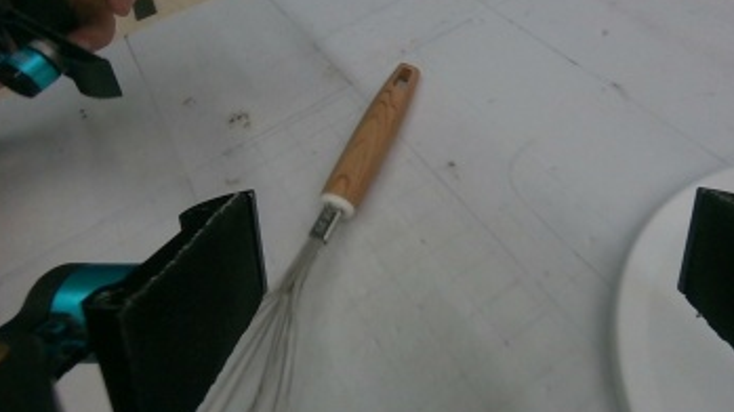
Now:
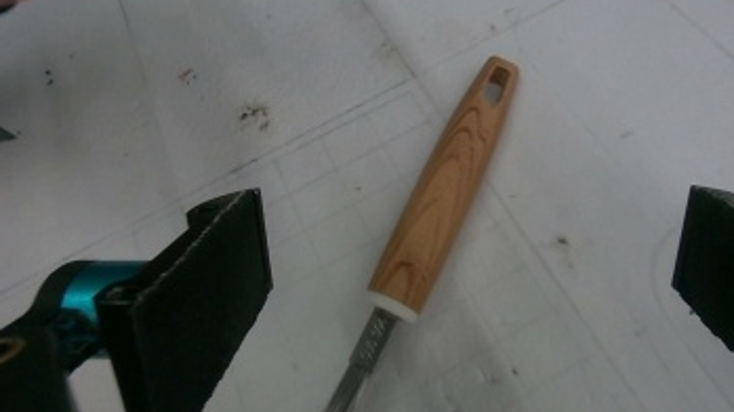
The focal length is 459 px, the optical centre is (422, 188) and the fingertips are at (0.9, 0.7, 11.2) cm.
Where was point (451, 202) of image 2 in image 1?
[373, 142]
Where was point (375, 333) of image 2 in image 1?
[325, 217]
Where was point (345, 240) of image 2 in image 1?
[306, 183]
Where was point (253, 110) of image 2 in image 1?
[238, 116]
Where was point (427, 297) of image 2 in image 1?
[362, 201]
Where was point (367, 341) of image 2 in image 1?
[320, 222]
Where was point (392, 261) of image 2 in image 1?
[335, 175]
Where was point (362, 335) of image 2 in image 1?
[316, 221]
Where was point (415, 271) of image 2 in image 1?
[350, 180]
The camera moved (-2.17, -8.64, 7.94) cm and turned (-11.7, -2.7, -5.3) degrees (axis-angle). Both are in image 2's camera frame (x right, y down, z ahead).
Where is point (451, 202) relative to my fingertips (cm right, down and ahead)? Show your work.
Same point in image 1: (373, 142)
Lens distortion: small
With the camera's turn undone = (373, 142) rotated by (11.7, 2.7, 5.3) degrees = (402, 41)
Disparity in y = 41 - 202 = -161 px
Pixels from centre = 41 - 188 = -147 px
Depth = (focal length * move down - pixels from centre * move ahead) / disparity = (459 * (-8.64) - (-147) * 7.94) / (-161) = (-3965.76 - (-1167.18)) / (-161) = -2798.58 / (-161) = 17.4 cm
Right of the camera = (x - centre x) * depth / focal length = (451 - 422) * 17.4 / 459 = 1.1 cm
Down from the camera = (y - centre y) * depth / focal length = (202 - 188) * 17.4 / 459 = 0.5 cm
From the fingertips = (right, down, depth) - fingertips = (1.1, 0.5, 17.4) - (0.9, 0.7, 11.2) = (0.2, -0.2, 6.2) cm
Between the fingers? no
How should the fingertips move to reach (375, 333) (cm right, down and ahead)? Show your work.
Same point in image 1: (325, 217)
Lens distortion: small
With the camera's turn undone = (325, 217) rotated by (11.7, 2.7, 5.3) degrees = (349, 115)
Disparity in y = 115 - 333 = -218 px
Pixels from centre = 115 - 188 = -73 px
Depth = (focal length * move down - pixels from centre * move ahead) / disparity = (459 * (-8.64) - (-73) * 7.94) / (-218) = (-3965.76 - (-579.62)) / (-218) = -3386.14 / (-218) = 15.5 cm
Right of the camera = (x - centre x) * depth / focal length = (375 - 422) * 15.5 / 459 = -1.6 cm
Down from the camera = (y - centre y) * depth / focal length = (333 - 188) * 15.5 / 459 = 4.9 cm
From the fingertips = (right, down, depth) - fingertips = (-1.6, 4.9, 15.5) - (0.9, 0.7, 11.2) = (-2.5, 4.2, 4.3) cm
Between the fingers? no
